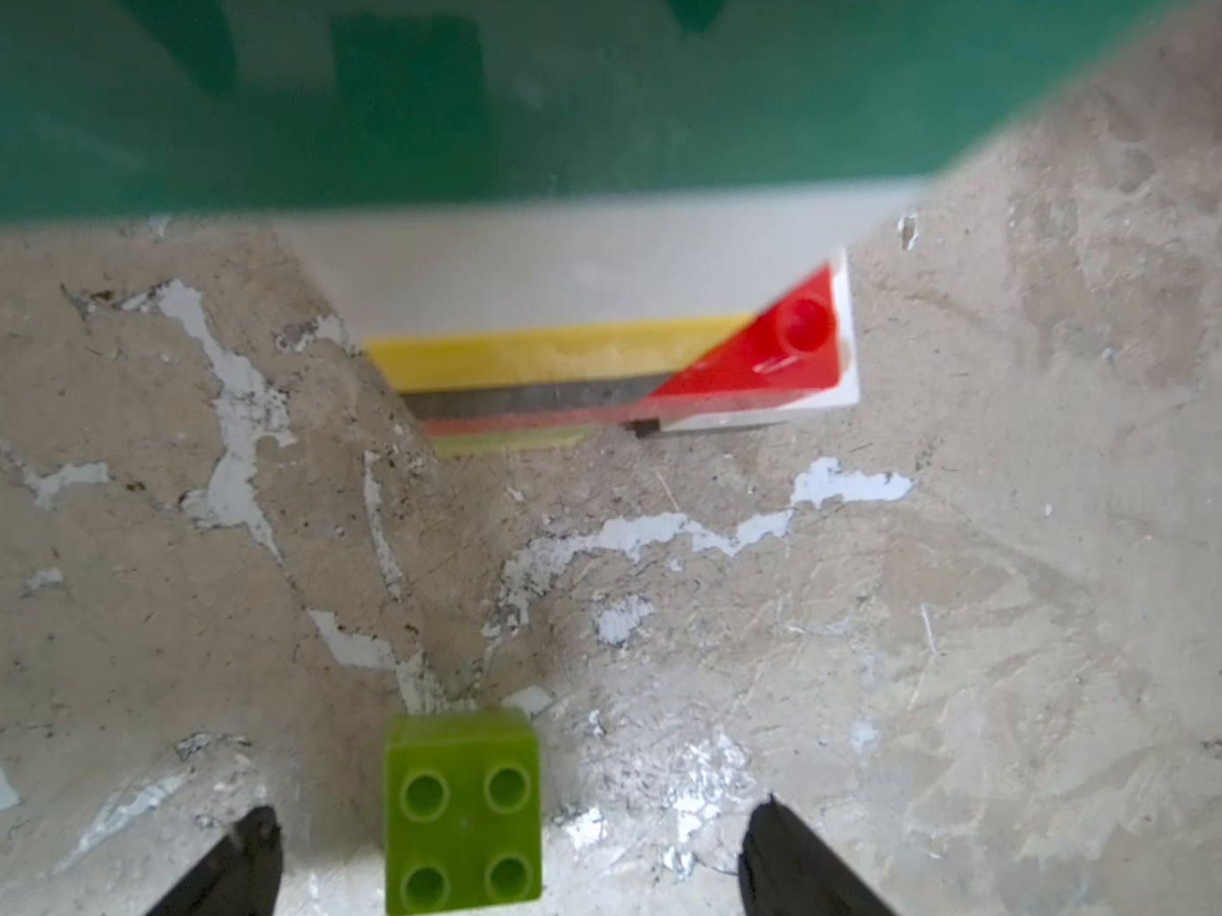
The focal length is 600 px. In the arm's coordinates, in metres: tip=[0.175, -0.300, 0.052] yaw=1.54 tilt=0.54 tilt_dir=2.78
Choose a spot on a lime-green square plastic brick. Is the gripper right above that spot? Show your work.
Lime-green square plastic brick: at (463, 827)
Going straight down, the gripper lands at: (501, 769)
Offset right in the image: about -0.008 m
Offset up in the image: about -0.010 m
Image right, in the arm's axes = (cos(yaw), sin(yaw)) = (cos(1.54), sin(1.54)) = (0.031, 1.000)
Image up, in the arm's axes = (-sin(yaw), cos(yaw)) = (-1.000, 0.031)
Move = offset right * image right + offset up * image up = -0.008 * (0.031, 1.000) + (-0.010) * (-1.000, 0.031) = (0.010, -0.008) m
Target = tip + move = (0.175, -0.300) + (0.010, -0.008) = (0.185, -0.308) m
Distance to move = sqrt(0.010^2 + (-0.008)^2) = 0.013 m
Lined up (within 0.02 m)? 0.013 < 0.02, so yes
